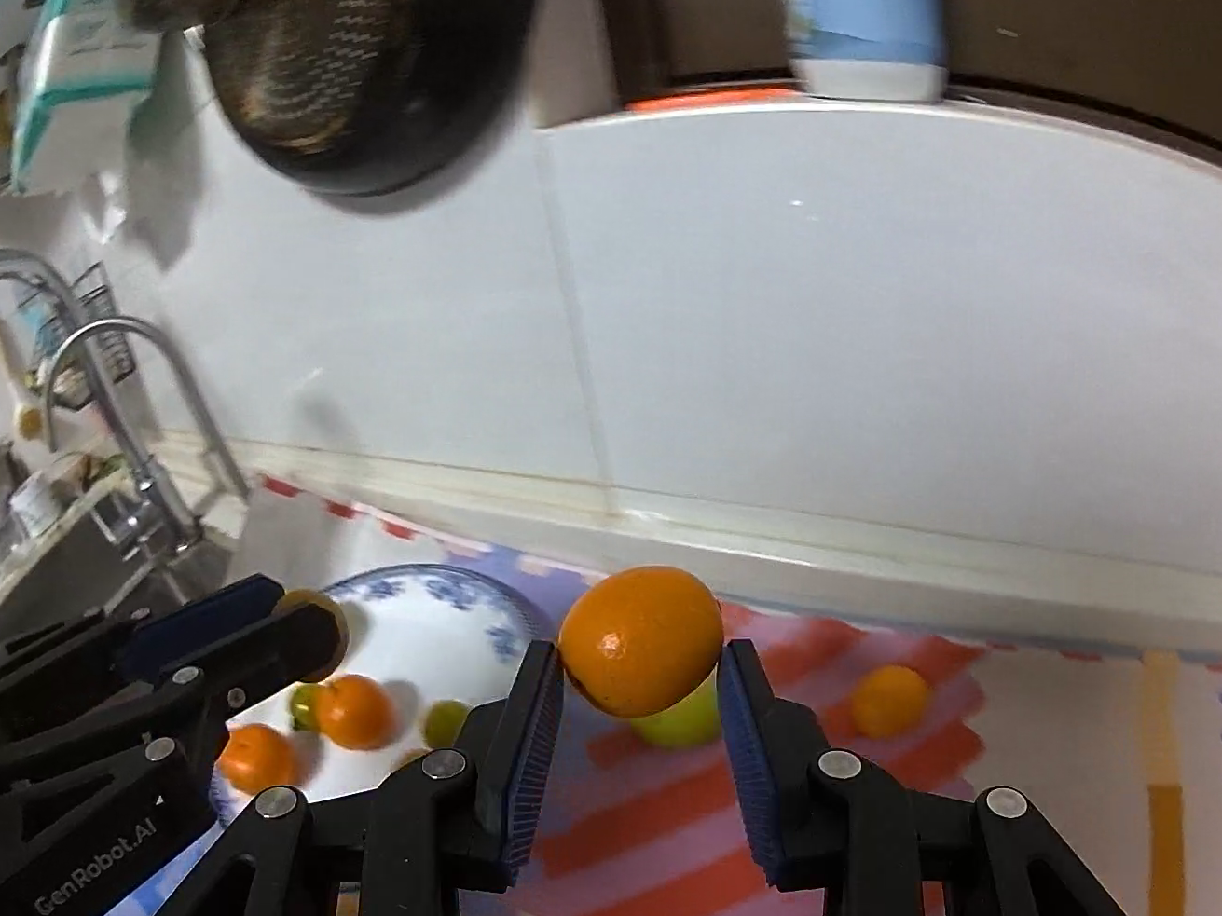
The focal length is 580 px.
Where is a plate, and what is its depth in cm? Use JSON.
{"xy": [436, 632], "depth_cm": 31.7}
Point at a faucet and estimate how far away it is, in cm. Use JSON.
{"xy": [157, 488], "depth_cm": 43.2}
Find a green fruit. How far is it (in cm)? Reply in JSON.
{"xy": [690, 724], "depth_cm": 22.8}
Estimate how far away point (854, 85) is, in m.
0.16
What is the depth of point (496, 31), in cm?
16.1
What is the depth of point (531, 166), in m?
0.21
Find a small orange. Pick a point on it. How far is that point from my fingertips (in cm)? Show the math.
Where the fingertips would meet: pixel (644, 659), depth ≈ 12.9 cm
Small orange: pixel (643, 635), depth ≈ 11.1 cm
Ahead = object depth - fingertip depth = 11.1 - 12.9 = -1.8 cm
Right of the fingertips ≈ 0.0 cm
Down from the fingertips ≈ -1.0 cm
Distance = sqrt(ahead^2 + right^2 + down^2) = sqrt((-1.8)^2 + 0.0^2 + (-1.0)^2) = 2.1 cm
